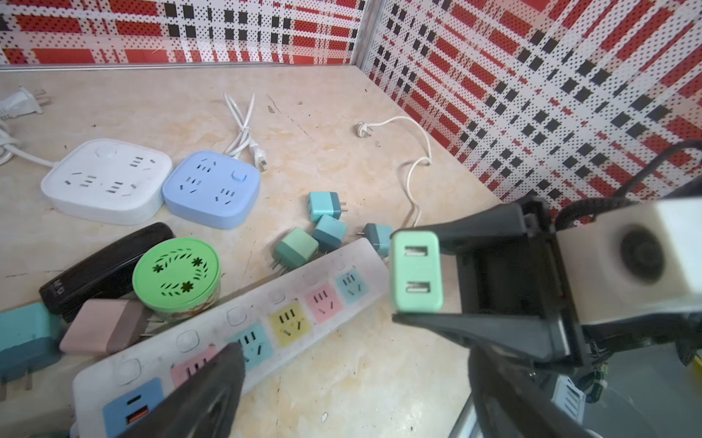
Q: Suppose the white socket block @ (103, 184) and the light green plug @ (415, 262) swapped positions. From the camera's view, which side of the white socket block @ (103, 184) would the light green plug sit on, right or left?
A: left
Q: After rotating the image a quarter turn to the left, would the light green plug sit above or below the white power strip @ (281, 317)?
A: above
Q: For someone opposite the camera, to bring the white power strip closer to the white socket block @ (103, 184), should I say move it to your left or right?
A: right
Q: In top-left-origin pixel coordinates, would checking whether the y of the white socket block @ (103, 184) is below the y of the light green plug numerically return true?
A: yes
Q: If the camera moved only as far as the white power strip is away, would it still fall short of the light green plug?
A: no
